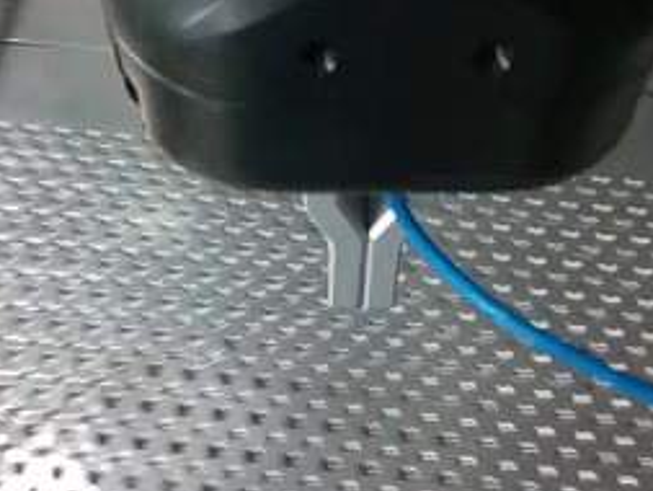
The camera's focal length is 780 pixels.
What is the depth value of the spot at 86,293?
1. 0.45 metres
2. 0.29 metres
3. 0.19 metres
1. 0.45 metres

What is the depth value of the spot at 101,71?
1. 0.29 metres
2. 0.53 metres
2. 0.53 metres

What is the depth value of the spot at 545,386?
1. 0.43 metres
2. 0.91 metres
1. 0.43 metres

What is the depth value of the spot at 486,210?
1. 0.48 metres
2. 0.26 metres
1. 0.48 metres

